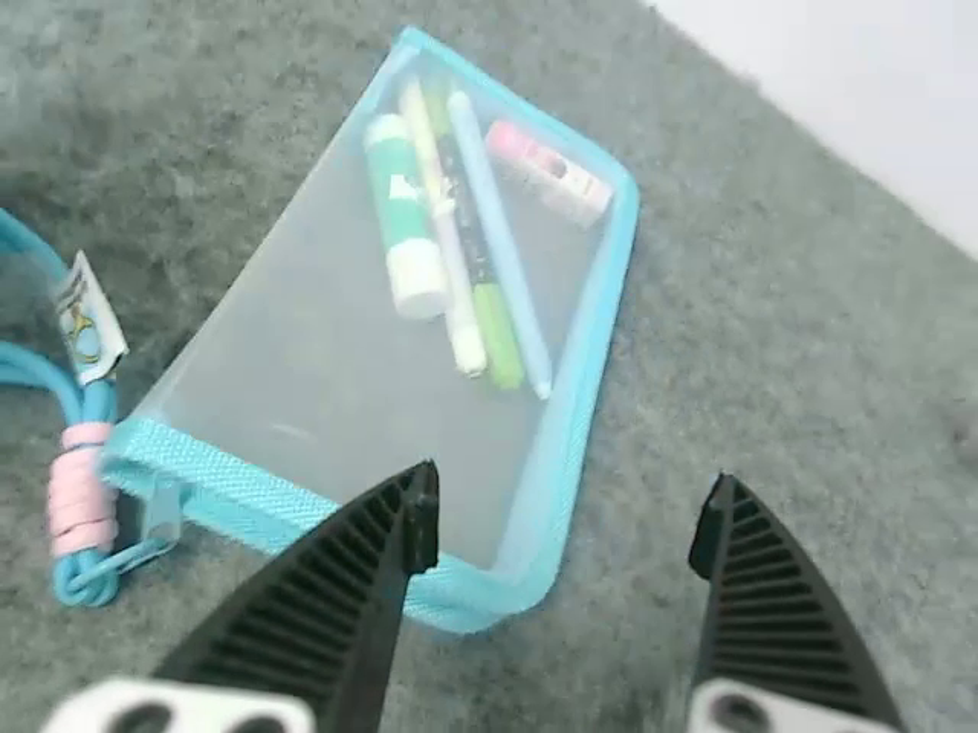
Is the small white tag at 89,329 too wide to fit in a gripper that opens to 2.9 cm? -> No.
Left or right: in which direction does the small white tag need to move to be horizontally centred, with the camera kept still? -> Right.
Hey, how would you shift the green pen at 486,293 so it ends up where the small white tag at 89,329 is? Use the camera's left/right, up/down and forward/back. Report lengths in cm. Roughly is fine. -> Left: 12 cm, down: 2 cm and back: 6 cm.
